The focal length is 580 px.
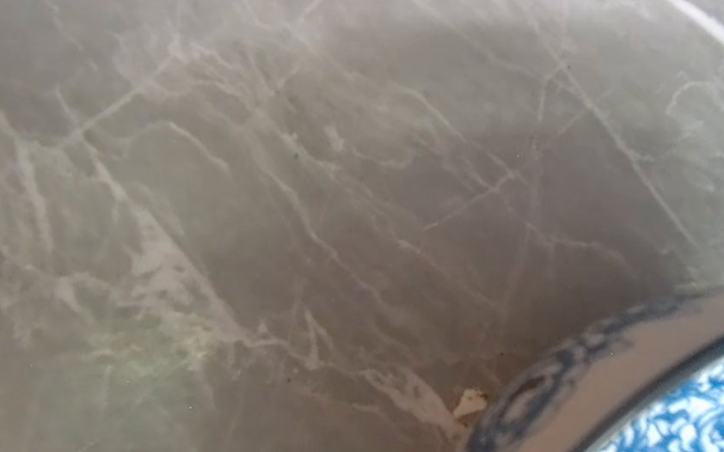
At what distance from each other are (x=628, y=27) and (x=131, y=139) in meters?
0.101

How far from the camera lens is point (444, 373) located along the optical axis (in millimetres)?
123

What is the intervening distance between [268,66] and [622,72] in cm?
7.3

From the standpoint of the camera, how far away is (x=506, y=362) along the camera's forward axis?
12.4 cm

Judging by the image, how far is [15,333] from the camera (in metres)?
0.119

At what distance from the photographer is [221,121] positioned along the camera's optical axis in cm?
11.6

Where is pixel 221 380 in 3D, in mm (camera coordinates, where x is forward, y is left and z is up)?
(122, 29, -30)

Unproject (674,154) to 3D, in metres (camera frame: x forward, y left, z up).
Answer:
(0.122, -0.068, 0.015)

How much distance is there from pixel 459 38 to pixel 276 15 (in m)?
0.036

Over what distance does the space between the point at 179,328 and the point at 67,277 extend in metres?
0.023

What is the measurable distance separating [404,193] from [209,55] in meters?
0.045

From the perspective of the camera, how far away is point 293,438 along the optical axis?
0.405ft

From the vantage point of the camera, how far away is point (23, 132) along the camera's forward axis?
115 millimetres

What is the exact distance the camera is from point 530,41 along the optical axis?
0.385 feet

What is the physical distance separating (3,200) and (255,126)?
49mm

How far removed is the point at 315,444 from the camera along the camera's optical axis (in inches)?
4.87

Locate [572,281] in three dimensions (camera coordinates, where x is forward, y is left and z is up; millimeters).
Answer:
(123, -47, -12)

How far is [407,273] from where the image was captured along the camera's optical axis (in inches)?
4.76
